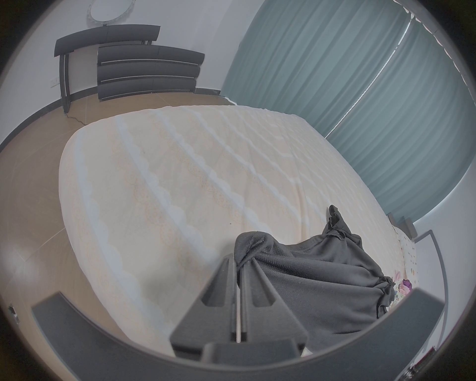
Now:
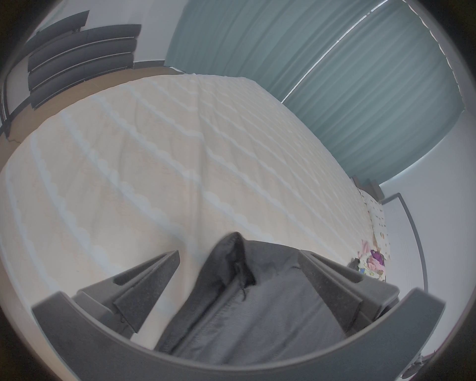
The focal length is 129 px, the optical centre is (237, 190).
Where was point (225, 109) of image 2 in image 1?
[296, 141]
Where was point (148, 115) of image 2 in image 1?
[255, 135]
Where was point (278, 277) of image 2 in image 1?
[347, 260]
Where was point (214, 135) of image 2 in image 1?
[297, 160]
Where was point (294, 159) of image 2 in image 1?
[344, 187]
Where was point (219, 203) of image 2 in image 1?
[310, 203]
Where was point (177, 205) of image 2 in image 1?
[291, 197]
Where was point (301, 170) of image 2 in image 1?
[349, 197]
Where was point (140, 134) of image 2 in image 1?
[256, 147]
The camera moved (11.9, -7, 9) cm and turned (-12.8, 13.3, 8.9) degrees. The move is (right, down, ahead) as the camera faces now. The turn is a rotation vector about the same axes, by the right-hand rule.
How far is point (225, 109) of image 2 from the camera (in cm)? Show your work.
In image 1: (296, 141)
Lens distortion: too large to triangulate
Estimated depth ≈ 34.3 cm
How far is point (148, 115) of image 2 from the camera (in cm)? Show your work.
In image 1: (255, 135)
Lens distortion: too large to triangulate
Estimated depth ≈ 19.6 cm
